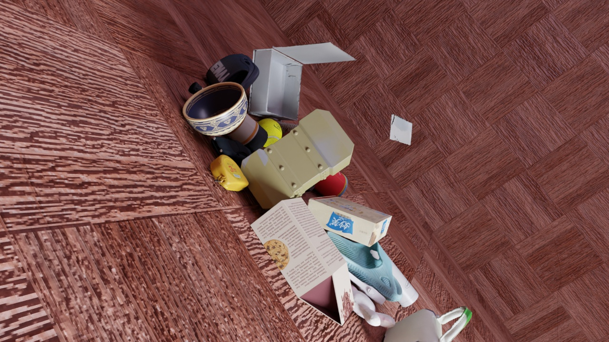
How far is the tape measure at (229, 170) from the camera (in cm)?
71.6
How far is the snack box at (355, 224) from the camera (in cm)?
98.2
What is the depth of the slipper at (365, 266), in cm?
95.0
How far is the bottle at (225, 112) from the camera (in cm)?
85.7
